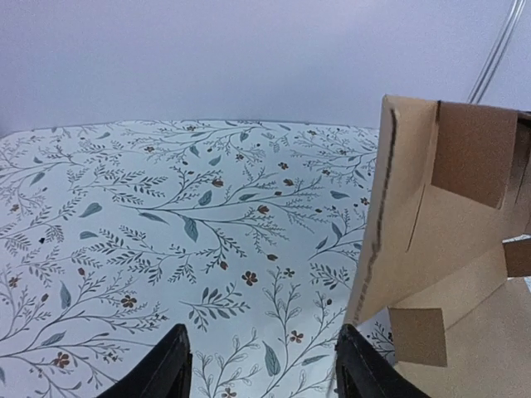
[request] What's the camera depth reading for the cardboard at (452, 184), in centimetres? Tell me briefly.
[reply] That's 15.8 cm.
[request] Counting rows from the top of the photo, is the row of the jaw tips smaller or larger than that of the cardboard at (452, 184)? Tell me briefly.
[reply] The row number is larger for the jaw tips.
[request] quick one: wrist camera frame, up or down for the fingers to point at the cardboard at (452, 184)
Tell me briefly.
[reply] Move the hand up.
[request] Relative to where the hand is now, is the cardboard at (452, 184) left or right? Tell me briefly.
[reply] Right, no doubt.
